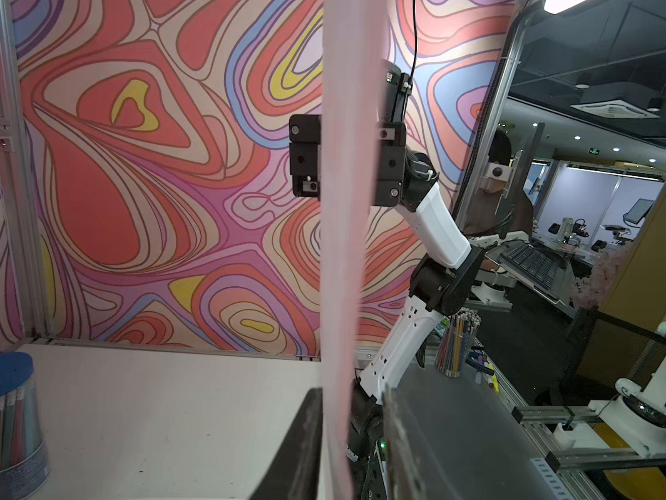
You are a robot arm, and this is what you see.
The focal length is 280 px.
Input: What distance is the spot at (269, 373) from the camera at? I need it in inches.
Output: 28.6 inches.
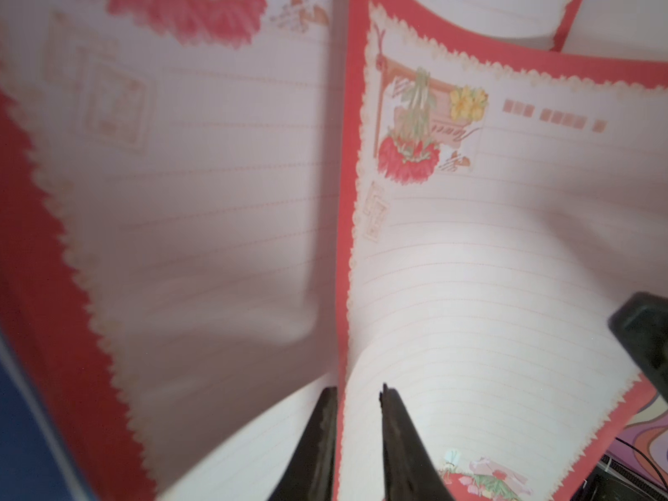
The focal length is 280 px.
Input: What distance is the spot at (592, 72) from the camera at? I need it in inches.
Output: 3.4 inches.
